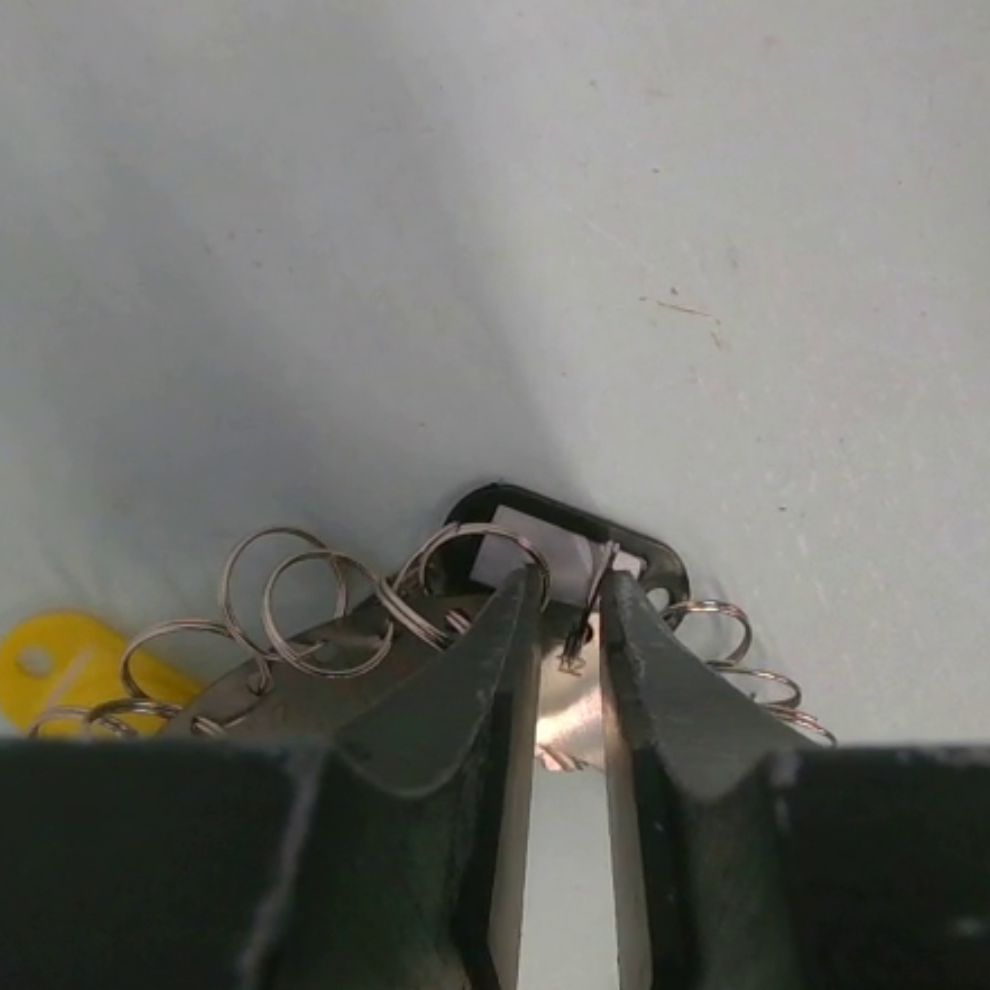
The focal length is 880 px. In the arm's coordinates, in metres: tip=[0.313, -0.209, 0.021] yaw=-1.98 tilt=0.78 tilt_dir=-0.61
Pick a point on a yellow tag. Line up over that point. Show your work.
Yellow tag: pixel (57, 658)
Where the gripper would land: (553, 575)
Error right in the image ≈ -0.084 m
Error up in the image ≈ -0.009 m
Image right, in the arm's axes = (cos(yaw), sin(yaw)) = (cos(-1.98), sin(-1.98)) = (-0.398, -0.917)
Image up, in the arm's axes = (-sin(yaw), cos(yaw)) = (0.917, -0.398)
Move = error right × image right + error up × image up = -0.084 × (-0.398, -0.917) + (-0.009) × (0.917, -0.398) = (0.025, 0.081) m
Target = tip + move = (0.313, -0.209) + (0.025, 0.081) = (0.338, -0.128) m
Distance to move = √(0.025² + 0.081²) = 0.085 m
Already lined up (within 0.02 m)? 0.085 ≥ 0.02, so no
